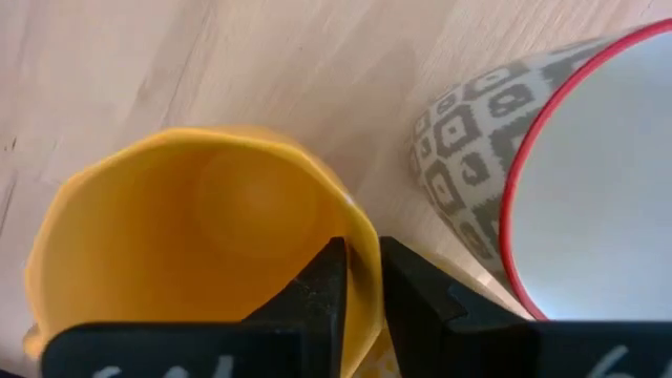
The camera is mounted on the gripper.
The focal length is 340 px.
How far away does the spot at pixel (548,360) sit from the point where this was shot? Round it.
0.04 m
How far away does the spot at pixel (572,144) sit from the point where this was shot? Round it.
0.08 m
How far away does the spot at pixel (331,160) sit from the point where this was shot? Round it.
0.18 m
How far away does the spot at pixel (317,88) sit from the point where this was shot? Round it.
0.17 m
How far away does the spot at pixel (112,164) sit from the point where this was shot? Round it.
0.08 m
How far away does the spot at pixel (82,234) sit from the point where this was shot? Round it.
0.09 m
